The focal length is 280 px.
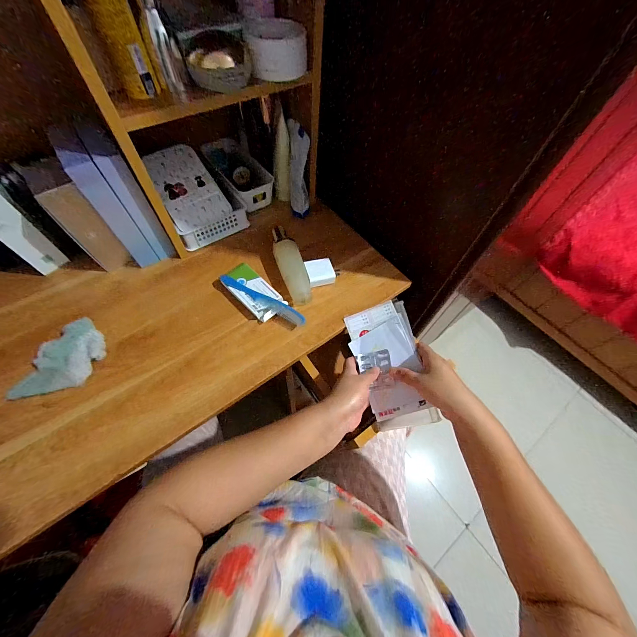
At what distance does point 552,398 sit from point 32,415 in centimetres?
168.9

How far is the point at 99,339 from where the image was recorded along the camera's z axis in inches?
17.73

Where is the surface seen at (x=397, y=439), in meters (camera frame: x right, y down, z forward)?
(0.169, 0.257, 0.587)

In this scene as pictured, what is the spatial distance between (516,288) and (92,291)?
1.461 metres

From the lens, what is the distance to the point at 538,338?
121.9 cm

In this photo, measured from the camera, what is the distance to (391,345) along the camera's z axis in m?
0.456

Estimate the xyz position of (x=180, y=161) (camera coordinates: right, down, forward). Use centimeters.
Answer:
(-26.6, -30.2, 53.1)

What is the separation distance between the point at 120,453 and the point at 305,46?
2.125ft

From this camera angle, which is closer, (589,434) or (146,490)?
(146,490)

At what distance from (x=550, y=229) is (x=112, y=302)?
4.476 ft

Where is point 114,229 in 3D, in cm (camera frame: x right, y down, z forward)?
(-33.8, -14.7, 45.5)

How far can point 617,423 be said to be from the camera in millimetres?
1102

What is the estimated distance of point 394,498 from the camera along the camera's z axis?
520mm

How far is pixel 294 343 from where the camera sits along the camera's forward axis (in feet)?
1.553

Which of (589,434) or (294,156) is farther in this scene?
(589,434)

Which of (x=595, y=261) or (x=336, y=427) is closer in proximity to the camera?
(x=336, y=427)

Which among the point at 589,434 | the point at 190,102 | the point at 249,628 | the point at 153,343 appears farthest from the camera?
the point at 589,434

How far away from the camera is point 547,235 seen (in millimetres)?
1029

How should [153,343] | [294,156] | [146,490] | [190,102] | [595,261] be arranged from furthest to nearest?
[595,261] > [294,156] > [153,343] > [190,102] > [146,490]

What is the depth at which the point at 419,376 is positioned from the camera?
1.283ft

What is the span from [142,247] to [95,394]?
0.861 feet

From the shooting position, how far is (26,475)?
1.209ft

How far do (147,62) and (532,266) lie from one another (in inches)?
52.63
